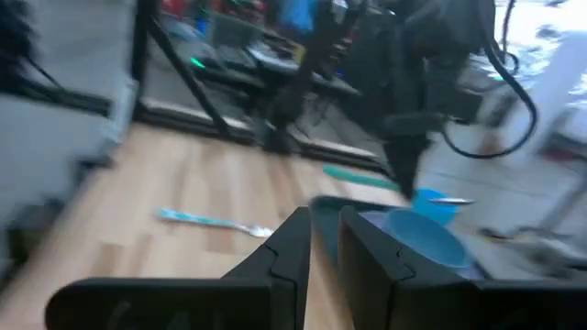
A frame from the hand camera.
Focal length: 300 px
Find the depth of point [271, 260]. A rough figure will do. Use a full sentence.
The camera is separated from point [271, 260] by 7 centimeters.

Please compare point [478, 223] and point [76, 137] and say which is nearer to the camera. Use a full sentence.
Weighing point [478, 223] against point [76, 137] for camera distance, the nearer is point [76, 137].

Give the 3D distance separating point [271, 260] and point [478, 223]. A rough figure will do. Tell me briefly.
Straight-line distance, point [271, 260] to point [478, 223]: 364 centimeters.

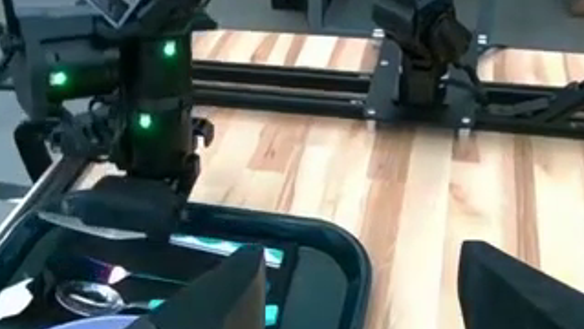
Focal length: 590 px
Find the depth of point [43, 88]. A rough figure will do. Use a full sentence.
The camera is separated from point [43, 88] by 43 centimeters.

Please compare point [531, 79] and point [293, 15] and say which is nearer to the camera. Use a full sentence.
Weighing point [531, 79] against point [293, 15] for camera distance, the nearer is point [531, 79].

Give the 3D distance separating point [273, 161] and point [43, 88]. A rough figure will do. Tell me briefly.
Straight-line distance, point [273, 161] to point [43, 88]: 29 centimeters.

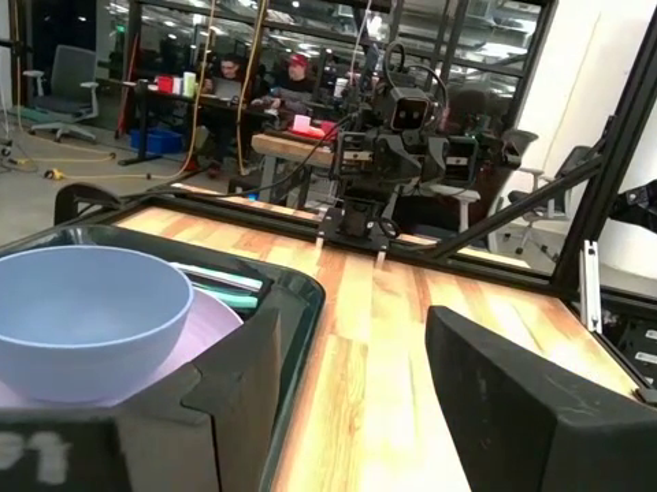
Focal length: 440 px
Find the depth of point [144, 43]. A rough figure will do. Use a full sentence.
The camera is separated from point [144, 43] by 456 centimeters.

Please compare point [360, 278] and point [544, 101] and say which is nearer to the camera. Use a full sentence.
Weighing point [360, 278] against point [544, 101] for camera distance, the nearer is point [360, 278].

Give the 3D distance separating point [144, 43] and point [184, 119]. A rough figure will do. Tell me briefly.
Straight-line distance, point [144, 43] to point [184, 119]: 103 centimeters.

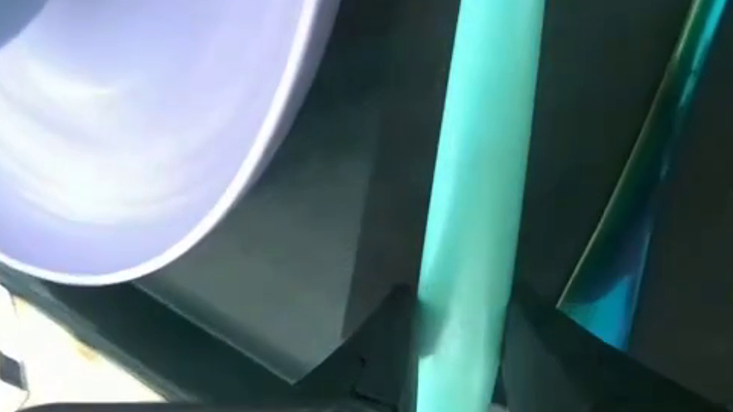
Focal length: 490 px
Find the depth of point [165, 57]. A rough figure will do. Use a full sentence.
The camera is separated from point [165, 57] by 15 centimeters.

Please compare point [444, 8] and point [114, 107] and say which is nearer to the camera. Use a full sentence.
Weighing point [444, 8] against point [114, 107] for camera distance, the nearer is point [444, 8].

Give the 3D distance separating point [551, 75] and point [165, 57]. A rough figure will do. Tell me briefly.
Straight-line distance, point [551, 75] to point [165, 57]: 11 centimeters.

